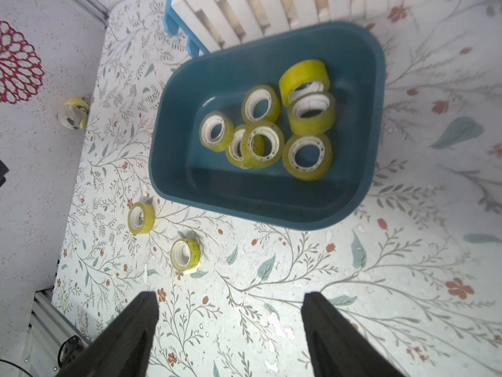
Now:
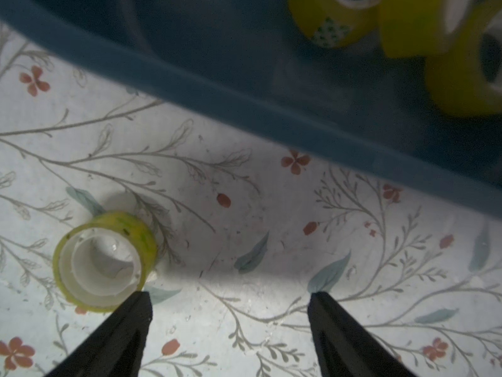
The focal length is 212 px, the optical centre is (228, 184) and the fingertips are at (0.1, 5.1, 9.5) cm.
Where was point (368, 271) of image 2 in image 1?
[286, 265]
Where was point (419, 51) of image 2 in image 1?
[269, 164]
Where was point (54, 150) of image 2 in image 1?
[175, 219]
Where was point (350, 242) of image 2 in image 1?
[274, 249]
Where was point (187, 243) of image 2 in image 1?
[209, 250]
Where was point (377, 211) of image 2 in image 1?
[284, 232]
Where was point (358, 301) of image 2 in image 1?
[285, 284]
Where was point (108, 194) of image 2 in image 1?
[187, 232]
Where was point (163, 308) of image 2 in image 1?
[202, 279]
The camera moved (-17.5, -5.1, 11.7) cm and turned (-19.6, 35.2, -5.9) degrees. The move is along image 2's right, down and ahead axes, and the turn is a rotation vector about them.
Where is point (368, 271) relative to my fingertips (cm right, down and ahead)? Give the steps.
Match in image 1: (286, 265)
Lens distortion: small
With the camera's turn undone = (286, 265) rotated by (19.6, -35.2, 5.9) degrees = (146, 187)
Disparity in x = 146 - 368 = -222 px
Pixels from centre = 146 - 228 = -82 px
Depth = (focal length * move right - pixels from centre * move ahead) / disparity = (212 * (-17.5) - (-82) * 11.7) / (-222) = (-3710 - (-959.4)) / (-222) = -2750.6 / (-222) = 12.4 cm
Right of the camera ~ 8.2 cm
Down from the camera ~ 4.7 cm
Offset = (right, down, depth) - fingertips = (8.2, 4.7, 12.4) - (0.1, 5.1, 9.5) = (8.1, -0.4, 2.9) cm
Between the fingers? no
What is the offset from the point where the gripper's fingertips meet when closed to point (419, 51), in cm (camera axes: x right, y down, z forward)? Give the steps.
Match in image 1: (269, 164)
Lens distortion: small
With the camera's turn undone = (269, 164) rotated by (19.6, -35.2, 5.9) degrees = (135, 76)
Disparity in x = 135 - 419 = -284 px
Pixels from centre = 135 - 228 = -93 px
Depth = (focal length * move right - pixels from centre * move ahead) / disparity = (212 * (-17.5) - (-93) * 11.7) / (-284) = (-3710 - (-1088.1)) / (-284) = -2621.9 / (-284) = 9.2 cm
Right of the camera ~ 8.4 cm
Down from the camera ~ -5.4 cm
Offset = (right, down, depth) - fingertips = (8.4, -5.4, 9.2) - (0.1, 5.1, 9.5) = (8.3, -10.5, -0.3) cm
Between the fingers? no
